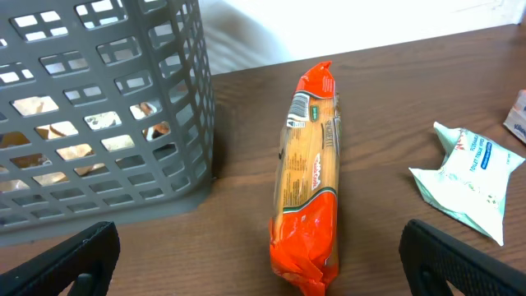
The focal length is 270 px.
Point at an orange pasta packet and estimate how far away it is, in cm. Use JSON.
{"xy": [304, 252], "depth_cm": 17.6}
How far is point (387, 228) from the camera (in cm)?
24.9
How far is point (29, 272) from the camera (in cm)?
6.0
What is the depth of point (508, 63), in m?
0.439
